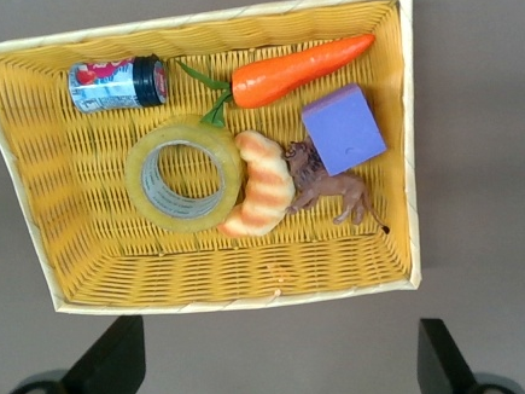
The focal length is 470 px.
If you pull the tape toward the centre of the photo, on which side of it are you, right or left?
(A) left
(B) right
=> B
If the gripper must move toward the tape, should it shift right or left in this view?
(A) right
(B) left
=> B
